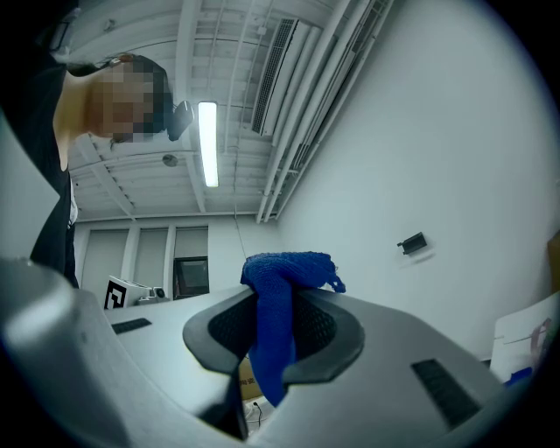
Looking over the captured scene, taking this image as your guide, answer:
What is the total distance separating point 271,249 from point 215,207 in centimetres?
150.2

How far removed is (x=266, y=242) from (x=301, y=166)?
66.15 inches

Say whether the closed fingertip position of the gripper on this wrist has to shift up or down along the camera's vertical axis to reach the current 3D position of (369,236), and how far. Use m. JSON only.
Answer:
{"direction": "down", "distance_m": 0.093}

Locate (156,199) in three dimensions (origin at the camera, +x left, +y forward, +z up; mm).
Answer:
(2349, 2014, 412)

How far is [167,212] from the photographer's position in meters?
2.34

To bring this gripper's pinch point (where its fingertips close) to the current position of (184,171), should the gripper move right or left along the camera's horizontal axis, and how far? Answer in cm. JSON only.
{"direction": "left", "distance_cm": 149.2}

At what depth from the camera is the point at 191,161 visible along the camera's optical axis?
1.49 meters

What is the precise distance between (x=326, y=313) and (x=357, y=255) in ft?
4.46

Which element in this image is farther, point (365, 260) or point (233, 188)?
point (233, 188)

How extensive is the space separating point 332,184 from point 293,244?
134.9 cm

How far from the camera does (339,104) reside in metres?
1.04

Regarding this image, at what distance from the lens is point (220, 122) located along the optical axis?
1353mm

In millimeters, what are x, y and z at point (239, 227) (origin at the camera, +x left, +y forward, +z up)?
(827, 2804, -147)

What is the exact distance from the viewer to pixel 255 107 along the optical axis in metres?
1.18

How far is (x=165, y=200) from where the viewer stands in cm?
213.5

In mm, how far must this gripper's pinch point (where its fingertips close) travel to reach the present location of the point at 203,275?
2916

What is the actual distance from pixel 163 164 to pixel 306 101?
214.9 cm

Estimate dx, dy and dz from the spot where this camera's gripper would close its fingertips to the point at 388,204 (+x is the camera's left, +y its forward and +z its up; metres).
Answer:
(-0.879, 0.743, 0.178)

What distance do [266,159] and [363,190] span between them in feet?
5.06

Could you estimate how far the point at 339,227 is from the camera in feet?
4.54

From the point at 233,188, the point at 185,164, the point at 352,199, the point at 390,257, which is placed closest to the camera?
the point at 390,257

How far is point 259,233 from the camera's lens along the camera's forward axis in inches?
112.64

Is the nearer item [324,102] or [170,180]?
[324,102]

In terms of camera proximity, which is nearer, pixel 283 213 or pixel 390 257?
pixel 390 257

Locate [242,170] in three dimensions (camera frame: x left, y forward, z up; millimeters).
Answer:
(579, 2101, 842)

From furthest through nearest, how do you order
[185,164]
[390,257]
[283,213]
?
1. [283,213]
2. [185,164]
3. [390,257]

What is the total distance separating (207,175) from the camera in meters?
1.65
